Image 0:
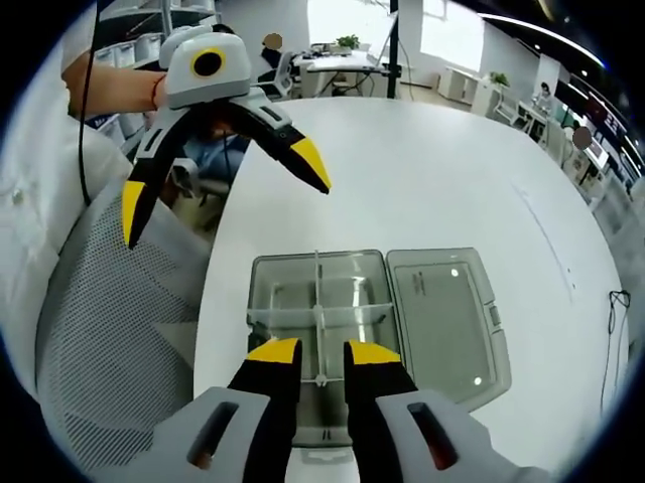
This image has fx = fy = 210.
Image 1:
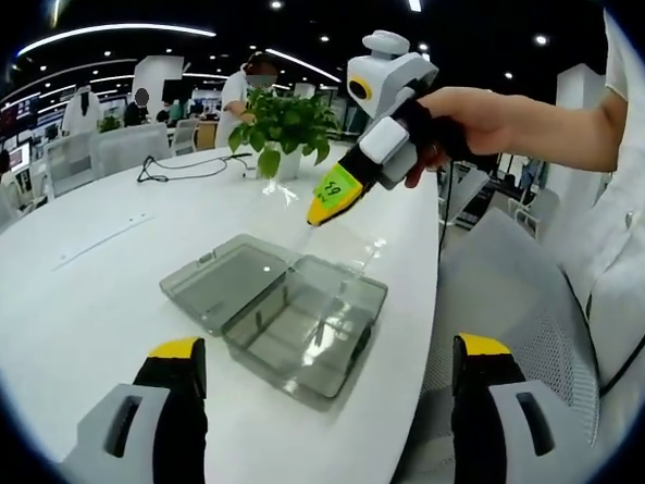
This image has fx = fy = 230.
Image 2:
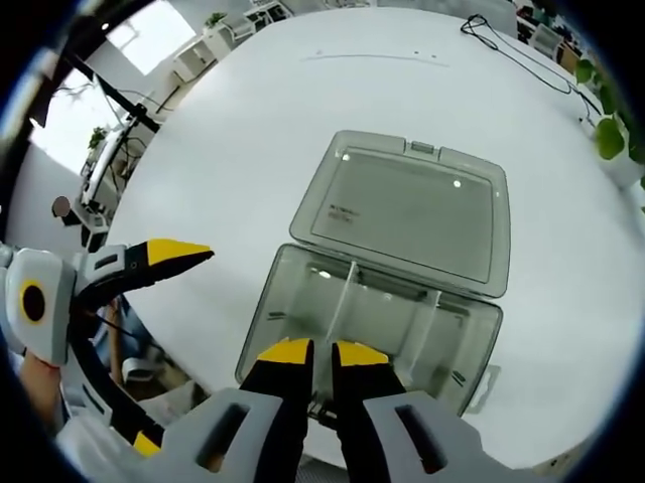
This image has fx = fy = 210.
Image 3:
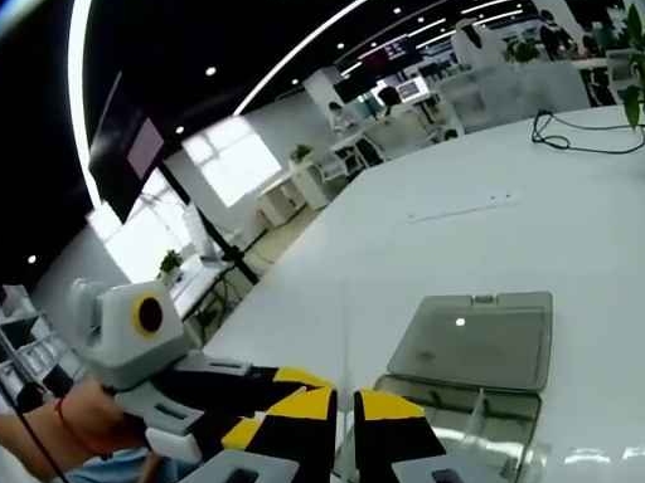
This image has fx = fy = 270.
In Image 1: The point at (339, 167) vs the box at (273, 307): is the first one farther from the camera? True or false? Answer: False.
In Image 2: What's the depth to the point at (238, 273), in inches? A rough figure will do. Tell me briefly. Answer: Roughly 8 inches.
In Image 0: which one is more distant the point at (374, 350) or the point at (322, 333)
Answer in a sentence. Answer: It's the point at (322, 333).
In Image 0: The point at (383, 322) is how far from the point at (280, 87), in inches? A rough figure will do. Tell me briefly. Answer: approx 91 inches
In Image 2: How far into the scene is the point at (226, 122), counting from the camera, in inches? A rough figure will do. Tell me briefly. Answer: Close to 12 inches.
